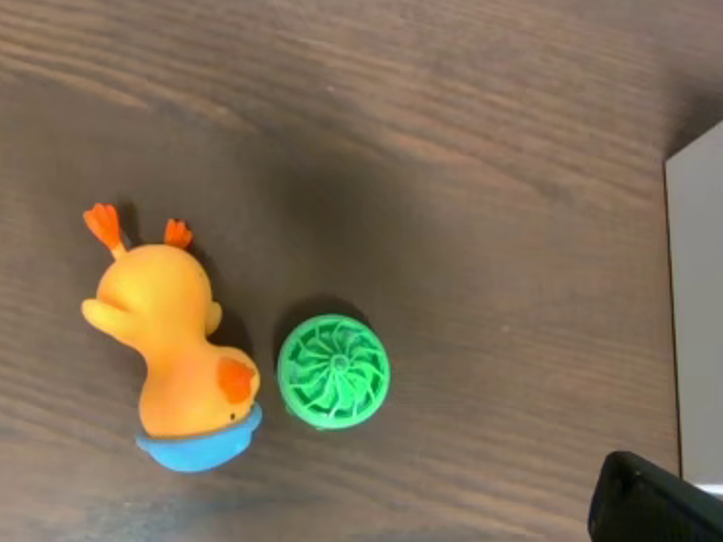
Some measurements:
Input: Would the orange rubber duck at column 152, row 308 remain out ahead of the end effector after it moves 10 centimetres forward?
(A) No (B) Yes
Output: B
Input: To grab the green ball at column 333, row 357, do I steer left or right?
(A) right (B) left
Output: A
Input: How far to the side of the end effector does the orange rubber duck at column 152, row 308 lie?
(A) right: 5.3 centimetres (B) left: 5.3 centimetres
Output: B
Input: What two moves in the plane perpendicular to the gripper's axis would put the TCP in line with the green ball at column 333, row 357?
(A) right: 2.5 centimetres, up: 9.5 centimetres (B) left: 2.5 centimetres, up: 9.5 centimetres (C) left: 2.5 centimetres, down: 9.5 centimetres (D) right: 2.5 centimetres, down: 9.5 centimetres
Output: D
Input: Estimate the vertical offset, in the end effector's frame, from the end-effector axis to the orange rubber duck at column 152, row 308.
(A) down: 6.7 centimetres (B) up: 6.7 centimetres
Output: A
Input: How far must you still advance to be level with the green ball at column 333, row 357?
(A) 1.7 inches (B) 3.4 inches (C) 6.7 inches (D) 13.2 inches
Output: C
